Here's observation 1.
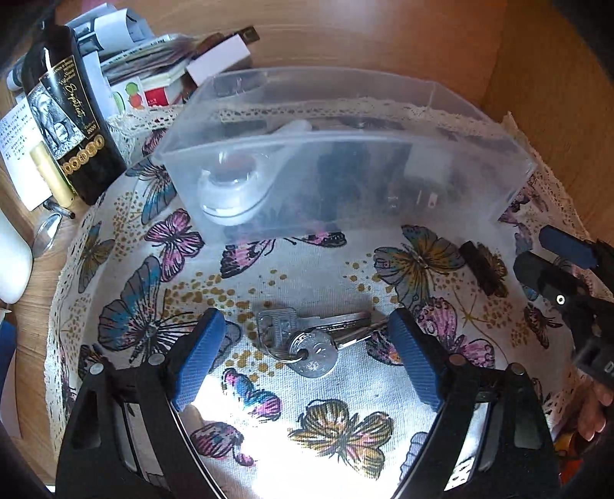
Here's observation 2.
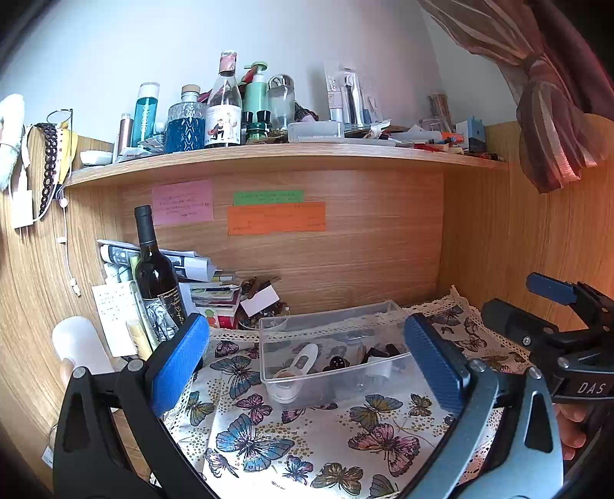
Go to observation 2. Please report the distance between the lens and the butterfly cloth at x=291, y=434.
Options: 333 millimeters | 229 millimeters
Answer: 229 millimeters
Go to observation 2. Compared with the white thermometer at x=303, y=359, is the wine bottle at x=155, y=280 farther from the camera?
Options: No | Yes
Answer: No
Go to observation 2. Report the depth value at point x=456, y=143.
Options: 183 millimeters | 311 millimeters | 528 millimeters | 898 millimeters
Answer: 311 millimeters
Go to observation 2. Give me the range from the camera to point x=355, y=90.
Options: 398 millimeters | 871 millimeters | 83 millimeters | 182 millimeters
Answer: 398 millimeters
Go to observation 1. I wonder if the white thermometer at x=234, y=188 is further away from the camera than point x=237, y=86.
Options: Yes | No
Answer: No
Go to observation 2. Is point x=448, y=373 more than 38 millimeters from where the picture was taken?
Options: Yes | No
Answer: Yes
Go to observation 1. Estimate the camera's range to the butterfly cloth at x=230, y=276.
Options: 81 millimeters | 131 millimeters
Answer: 131 millimeters
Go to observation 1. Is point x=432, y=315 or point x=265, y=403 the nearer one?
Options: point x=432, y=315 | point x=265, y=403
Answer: point x=265, y=403
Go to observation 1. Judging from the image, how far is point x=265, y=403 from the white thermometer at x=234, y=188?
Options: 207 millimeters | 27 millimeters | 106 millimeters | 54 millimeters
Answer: 106 millimeters
